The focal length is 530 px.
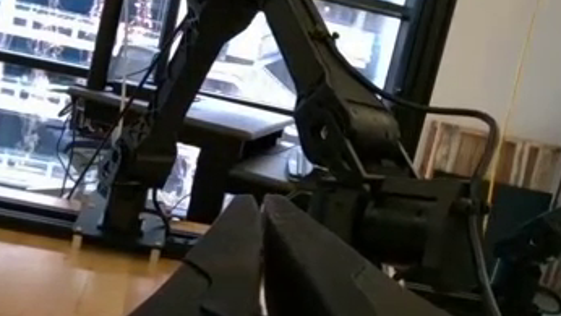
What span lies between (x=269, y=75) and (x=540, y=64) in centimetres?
129.8

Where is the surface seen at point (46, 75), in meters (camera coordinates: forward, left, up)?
(2.333, 1.108, 0.389)

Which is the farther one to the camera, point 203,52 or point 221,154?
point 221,154

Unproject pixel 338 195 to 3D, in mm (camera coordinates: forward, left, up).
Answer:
(435, -44, -29)

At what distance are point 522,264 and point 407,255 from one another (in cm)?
53.0

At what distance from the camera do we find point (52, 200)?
781mm

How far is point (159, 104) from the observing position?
0.647m

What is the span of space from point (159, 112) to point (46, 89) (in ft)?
6.454

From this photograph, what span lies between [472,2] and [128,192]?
224.3 centimetres

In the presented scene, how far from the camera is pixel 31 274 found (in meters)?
0.596

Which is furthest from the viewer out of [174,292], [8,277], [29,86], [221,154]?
[29,86]

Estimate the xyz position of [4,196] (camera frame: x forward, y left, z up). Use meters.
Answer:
(0.740, 0.414, -0.060)

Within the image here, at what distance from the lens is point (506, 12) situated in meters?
2.559

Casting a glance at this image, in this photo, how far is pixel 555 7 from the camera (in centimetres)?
259.3

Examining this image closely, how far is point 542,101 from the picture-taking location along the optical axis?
2698 millimetres

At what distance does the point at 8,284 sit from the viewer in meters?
0.558

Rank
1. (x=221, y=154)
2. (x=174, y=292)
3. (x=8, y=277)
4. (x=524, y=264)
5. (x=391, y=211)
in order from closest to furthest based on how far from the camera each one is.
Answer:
(x=174, y=292) < (x=391, y=211) < (x=8, y=277) < (x=524, y=264) < (x=221, y=154)

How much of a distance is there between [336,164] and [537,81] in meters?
2.540

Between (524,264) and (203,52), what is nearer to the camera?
(203,52)

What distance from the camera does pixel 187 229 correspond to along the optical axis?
0.824 metres

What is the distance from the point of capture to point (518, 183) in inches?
108.77

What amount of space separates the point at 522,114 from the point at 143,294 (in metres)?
2.481

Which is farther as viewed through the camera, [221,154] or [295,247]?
[221,154]
